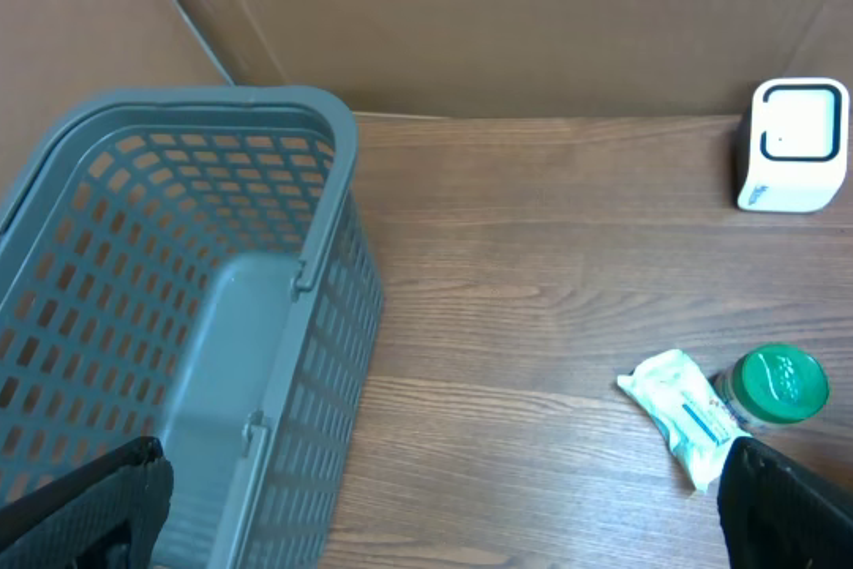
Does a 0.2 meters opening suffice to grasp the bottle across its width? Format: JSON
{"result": true}
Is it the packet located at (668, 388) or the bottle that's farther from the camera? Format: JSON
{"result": "packet"}
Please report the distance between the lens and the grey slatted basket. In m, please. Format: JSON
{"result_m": 0.590}
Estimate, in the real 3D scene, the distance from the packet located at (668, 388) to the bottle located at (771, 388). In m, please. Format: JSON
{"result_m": 0.098}
